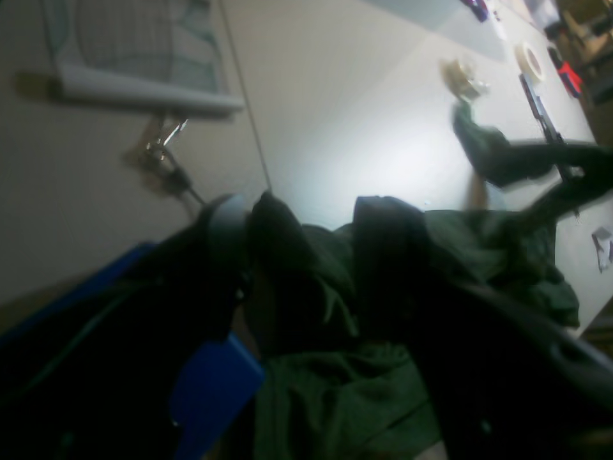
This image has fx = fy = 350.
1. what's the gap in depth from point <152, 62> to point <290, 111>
Approx. 2.8 in
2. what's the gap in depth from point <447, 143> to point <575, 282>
Approx. 6.8 in
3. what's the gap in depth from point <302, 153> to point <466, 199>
Approx. 6.6 in
